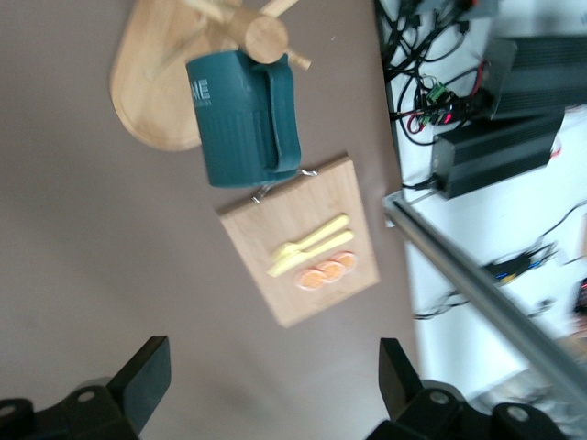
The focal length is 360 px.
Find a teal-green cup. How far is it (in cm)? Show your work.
Location: (243, 96)
Edges: (235, 52), (261, 185)
Size in pixels = √((261 - 235)² + (185 - 52)²) = 136 px
True size ≈ 9.0 cm
Distance from the camera = focal length · true size / size in pixels = 360 · 9.0 / 136 = 23.8 cm
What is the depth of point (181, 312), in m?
0.673
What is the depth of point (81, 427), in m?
0.088
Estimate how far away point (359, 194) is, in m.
0.637
